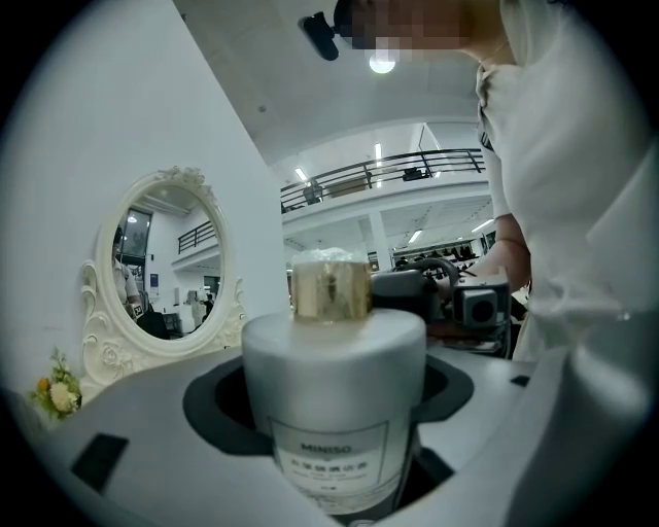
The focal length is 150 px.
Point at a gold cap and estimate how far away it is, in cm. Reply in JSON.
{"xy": [331, 291], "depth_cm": 7.8}
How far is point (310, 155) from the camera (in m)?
3.66
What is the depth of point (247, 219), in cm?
82.5
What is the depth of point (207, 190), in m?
0.53
